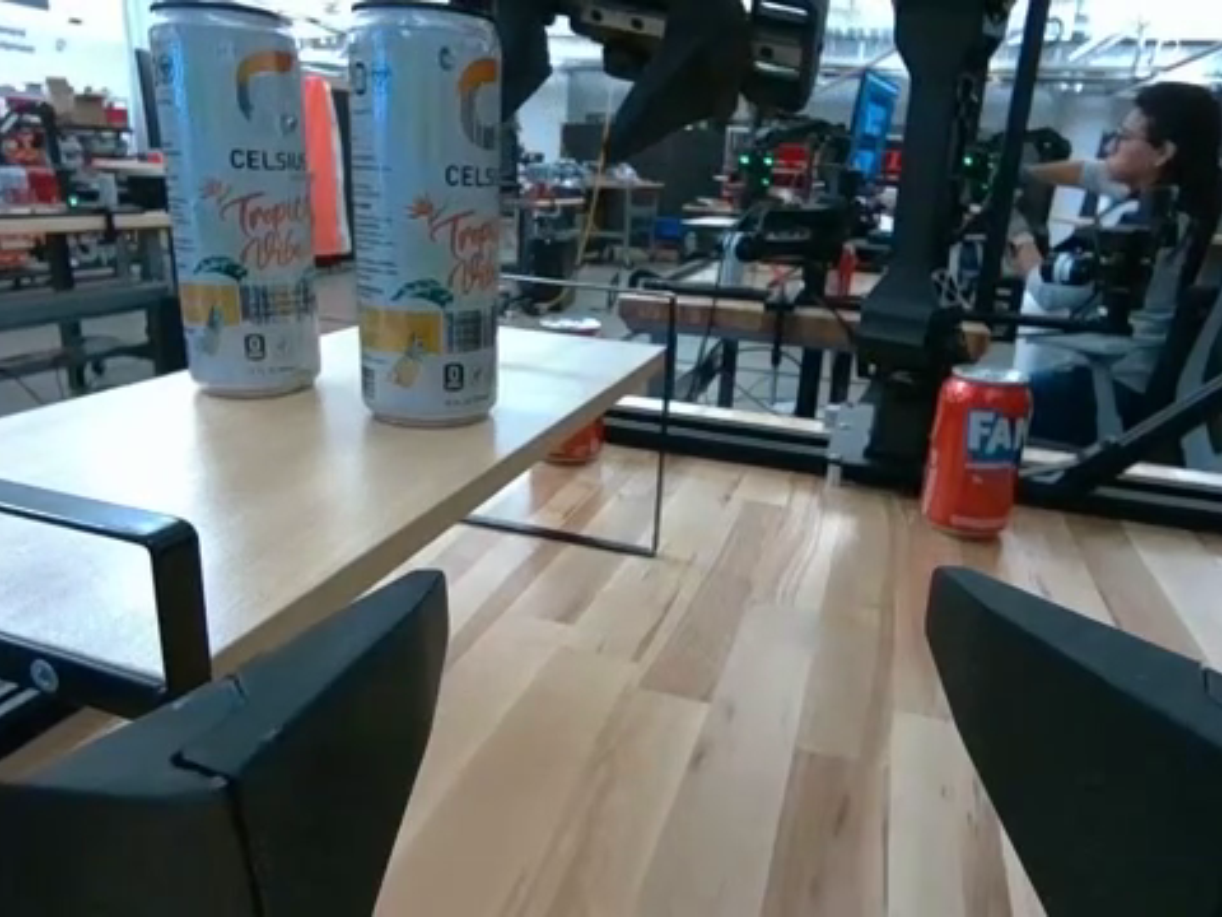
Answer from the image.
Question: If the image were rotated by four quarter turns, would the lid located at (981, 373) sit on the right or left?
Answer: right

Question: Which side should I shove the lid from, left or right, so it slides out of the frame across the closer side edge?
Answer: left

